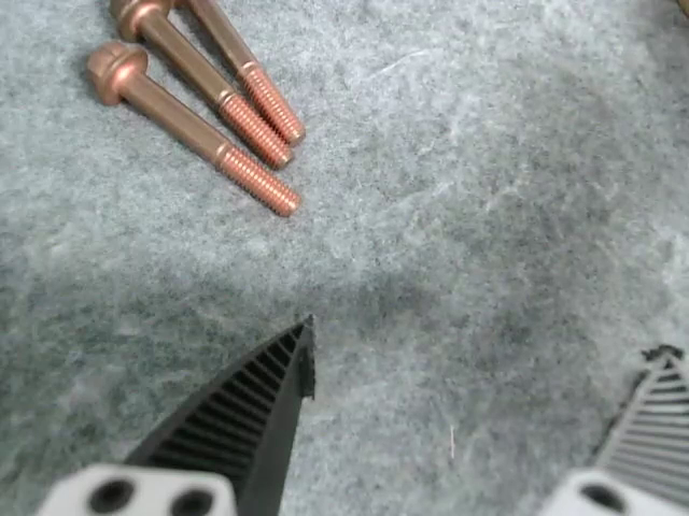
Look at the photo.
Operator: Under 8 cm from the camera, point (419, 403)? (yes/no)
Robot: No
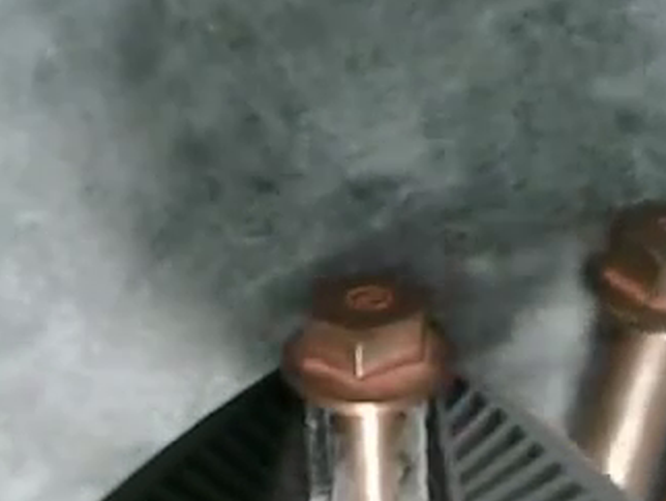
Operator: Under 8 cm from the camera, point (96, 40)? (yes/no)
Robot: No
